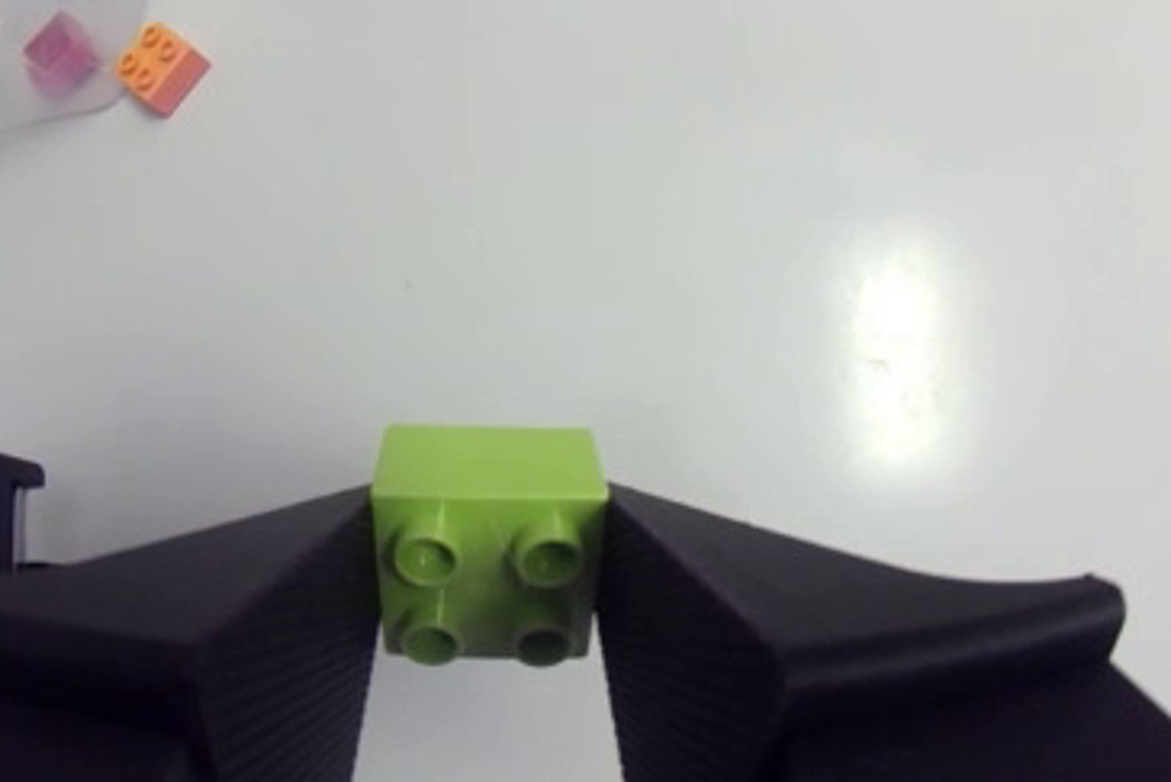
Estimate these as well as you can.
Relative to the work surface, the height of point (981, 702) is 20.8 centimetres.
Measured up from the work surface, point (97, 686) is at 22.0 centimetres.
